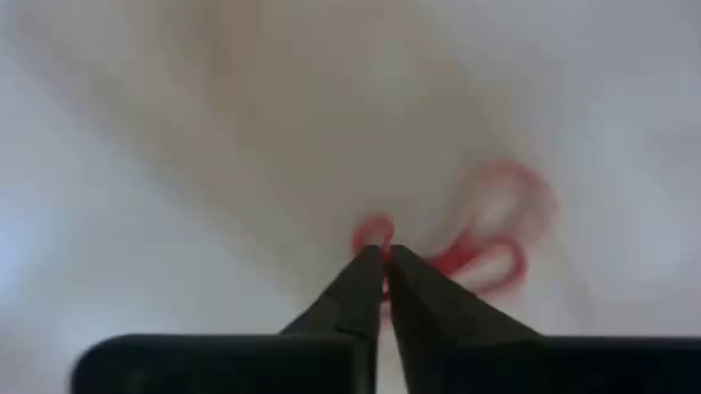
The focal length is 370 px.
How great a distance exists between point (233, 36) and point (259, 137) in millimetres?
25

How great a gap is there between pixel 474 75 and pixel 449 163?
2.4 cm

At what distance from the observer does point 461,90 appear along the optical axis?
98 mm

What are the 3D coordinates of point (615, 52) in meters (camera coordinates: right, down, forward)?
(0.069, -0.038, 0.097)

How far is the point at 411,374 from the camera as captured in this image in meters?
0.082

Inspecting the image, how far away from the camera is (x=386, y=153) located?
104 millimetres

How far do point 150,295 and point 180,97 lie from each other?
0.064m

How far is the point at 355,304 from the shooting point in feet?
0.227

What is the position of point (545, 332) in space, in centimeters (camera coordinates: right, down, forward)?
(7.3, 5.0, 13.9)

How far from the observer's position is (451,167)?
0.107 m

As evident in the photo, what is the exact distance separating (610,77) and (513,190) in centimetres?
3.9

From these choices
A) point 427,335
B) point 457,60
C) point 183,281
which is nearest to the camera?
point 427,335

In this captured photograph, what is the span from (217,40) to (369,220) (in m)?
0.063

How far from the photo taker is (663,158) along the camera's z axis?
0.112 metres

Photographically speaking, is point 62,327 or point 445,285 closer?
point 445,285

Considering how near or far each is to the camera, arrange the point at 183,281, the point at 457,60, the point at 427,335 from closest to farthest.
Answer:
the point at 427,335 < the point at 457,60 < the point at 183,281

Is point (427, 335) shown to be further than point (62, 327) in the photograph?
No

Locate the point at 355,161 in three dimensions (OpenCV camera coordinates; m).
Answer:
(0.001, -0.010, 0.104)

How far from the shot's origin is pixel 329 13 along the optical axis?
88mm

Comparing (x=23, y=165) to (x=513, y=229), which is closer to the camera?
(x=23, y=165)

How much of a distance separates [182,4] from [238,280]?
0.078 metres

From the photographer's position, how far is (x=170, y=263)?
0.369ft

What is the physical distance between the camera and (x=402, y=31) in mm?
91
